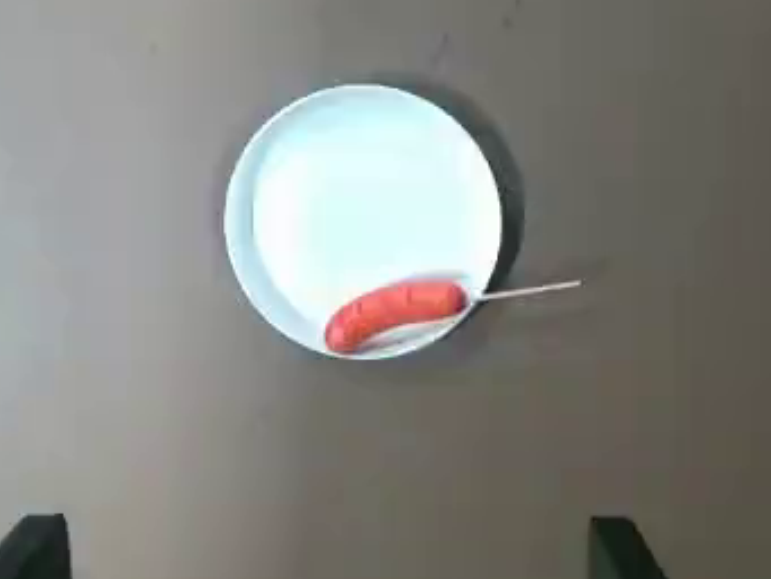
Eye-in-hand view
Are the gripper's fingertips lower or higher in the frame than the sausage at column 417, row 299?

lower

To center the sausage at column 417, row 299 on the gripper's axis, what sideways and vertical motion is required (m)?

0.029 to the right and 0.047 down

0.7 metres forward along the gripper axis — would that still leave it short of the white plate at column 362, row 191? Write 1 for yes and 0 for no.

0

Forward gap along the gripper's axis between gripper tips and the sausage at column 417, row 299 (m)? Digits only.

0.419

